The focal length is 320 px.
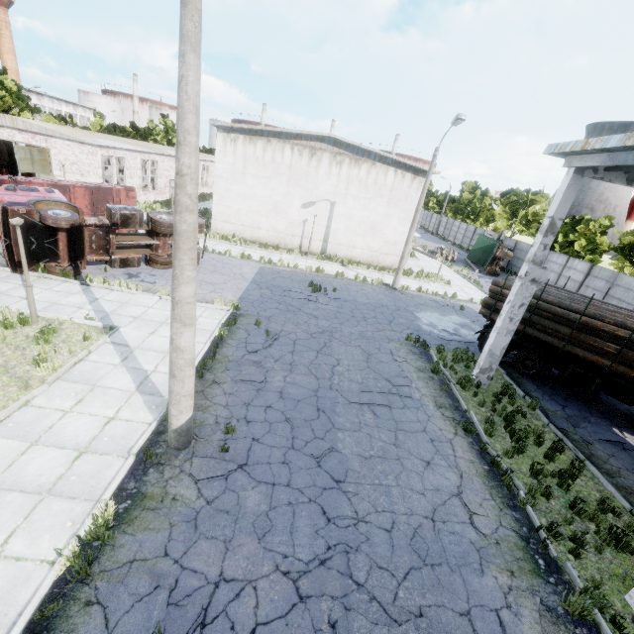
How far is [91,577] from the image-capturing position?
481cm

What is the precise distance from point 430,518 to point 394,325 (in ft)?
33.9

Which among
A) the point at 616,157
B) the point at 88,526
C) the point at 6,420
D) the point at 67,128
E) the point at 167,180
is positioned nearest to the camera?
the point at 88,526

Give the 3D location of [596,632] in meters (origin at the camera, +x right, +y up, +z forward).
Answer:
(4.81, -5.42, 5.45)

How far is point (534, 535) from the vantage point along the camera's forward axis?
6.90m

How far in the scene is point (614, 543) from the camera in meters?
6.88

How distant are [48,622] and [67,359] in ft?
21.9

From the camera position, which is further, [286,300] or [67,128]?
[67,128]

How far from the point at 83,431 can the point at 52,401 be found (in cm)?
140

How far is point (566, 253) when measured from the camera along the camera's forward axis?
105ft

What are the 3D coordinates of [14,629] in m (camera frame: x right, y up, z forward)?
(-3.89, -4.02, 4.07)

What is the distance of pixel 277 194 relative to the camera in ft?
81.9

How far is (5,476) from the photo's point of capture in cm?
588

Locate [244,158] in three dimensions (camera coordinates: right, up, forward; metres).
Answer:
(-5.50, 11.94, 23.95)

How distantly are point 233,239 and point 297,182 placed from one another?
6873 millimetres

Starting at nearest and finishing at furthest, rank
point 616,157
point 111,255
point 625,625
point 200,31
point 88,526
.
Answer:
point 200,31, point 88,526, point 625,625, point 616,157, point 111,255

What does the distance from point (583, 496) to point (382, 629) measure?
22.2ft

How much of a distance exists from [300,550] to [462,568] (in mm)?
3090

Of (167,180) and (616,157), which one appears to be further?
(167,180)

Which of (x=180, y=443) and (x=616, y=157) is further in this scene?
(x=616, y=157)

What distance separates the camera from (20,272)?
43.8 feet

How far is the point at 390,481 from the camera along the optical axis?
7.44 m

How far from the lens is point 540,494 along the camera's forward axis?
789cm
